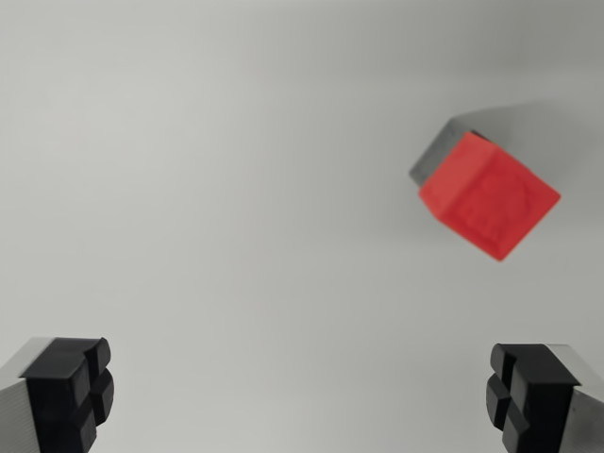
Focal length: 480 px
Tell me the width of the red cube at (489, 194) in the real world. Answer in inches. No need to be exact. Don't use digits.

Three inches

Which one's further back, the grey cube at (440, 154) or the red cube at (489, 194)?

The grey cube

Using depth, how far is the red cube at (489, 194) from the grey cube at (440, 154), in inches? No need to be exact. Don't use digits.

Three inches

